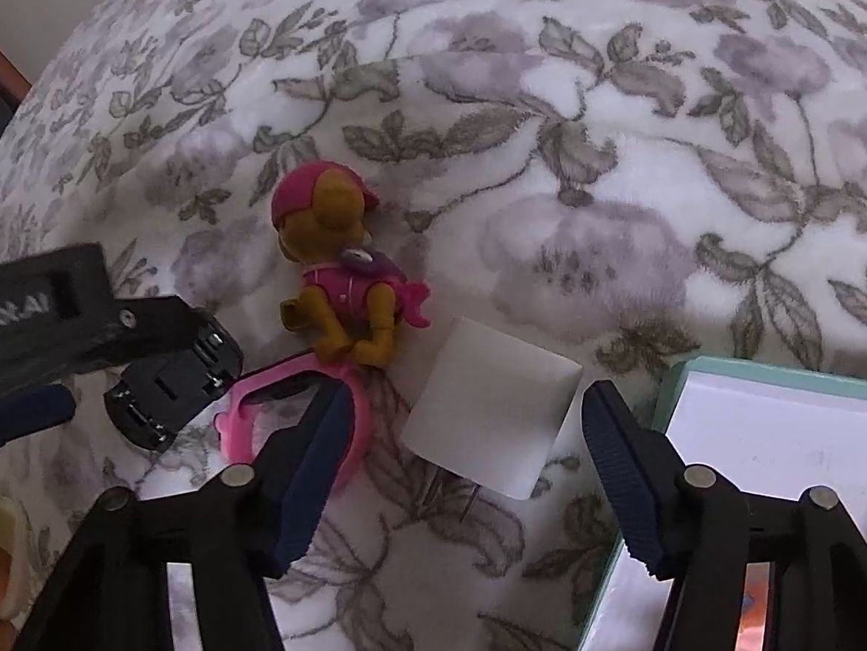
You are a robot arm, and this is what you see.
Give the 3D distance separating the pink watch at [302, 371] and the white block at [486, 417]. I need it in cm. Format: JSON
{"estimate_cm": 6.5}

Can you estimate how wide the white block at [486, 417] actually is (cm)? Format: JSON
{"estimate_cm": 4.0}

Find the distance between the pink watch at [302, 371] and the camera. I need it in cm. Format: JSON
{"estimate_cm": 14.4}

In this picture, how far from the camera is the white block at [486, 417] (cm)? Format: JSON
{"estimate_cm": 12.1}

